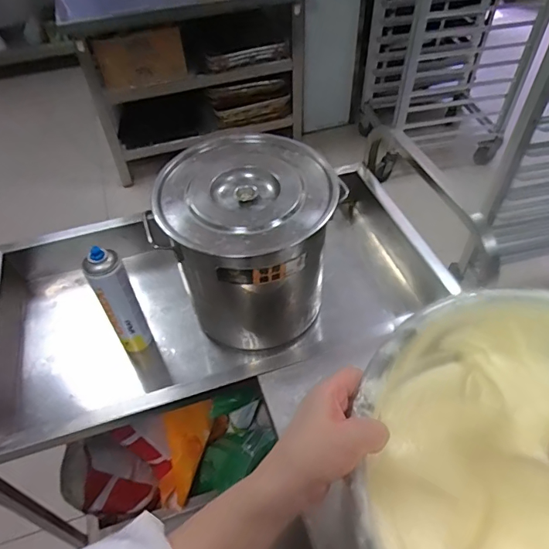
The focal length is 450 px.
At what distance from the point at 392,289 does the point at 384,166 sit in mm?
1416

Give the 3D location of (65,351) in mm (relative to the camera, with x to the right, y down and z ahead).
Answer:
(-464, 171, 1008)

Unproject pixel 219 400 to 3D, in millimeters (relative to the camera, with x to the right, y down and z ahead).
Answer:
(-144, 329, 1181)

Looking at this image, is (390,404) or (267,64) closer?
(390,404)

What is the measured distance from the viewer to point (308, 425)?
35.0cm

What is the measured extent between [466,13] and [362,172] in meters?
1.81

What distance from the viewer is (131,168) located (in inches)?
95.81

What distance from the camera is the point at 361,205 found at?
3.855 ft

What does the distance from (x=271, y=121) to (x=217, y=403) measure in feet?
5.66

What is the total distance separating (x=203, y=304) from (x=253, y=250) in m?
0.22

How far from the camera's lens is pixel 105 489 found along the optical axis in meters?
1.01

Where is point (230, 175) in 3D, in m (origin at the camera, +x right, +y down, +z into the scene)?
(-0.079, -0.178, 0.821)

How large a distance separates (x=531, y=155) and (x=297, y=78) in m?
1.28

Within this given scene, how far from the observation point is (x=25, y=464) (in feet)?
2.83

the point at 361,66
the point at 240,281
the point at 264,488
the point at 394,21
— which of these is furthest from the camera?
the point at 361,66

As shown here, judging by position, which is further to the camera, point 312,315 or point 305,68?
point 305,68

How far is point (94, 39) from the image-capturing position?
2056 millimetres

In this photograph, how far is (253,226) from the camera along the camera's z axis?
74.7cm

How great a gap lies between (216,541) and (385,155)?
7.416 ft

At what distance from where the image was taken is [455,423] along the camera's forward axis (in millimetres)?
510

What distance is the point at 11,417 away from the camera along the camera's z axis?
32.19 inches

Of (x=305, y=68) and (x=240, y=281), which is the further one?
(x=305, y=68)

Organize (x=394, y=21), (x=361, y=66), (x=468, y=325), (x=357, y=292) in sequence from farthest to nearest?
(x=361, y=66), (x=394, y=21), (x=357, y=292), (x=468, y=325)
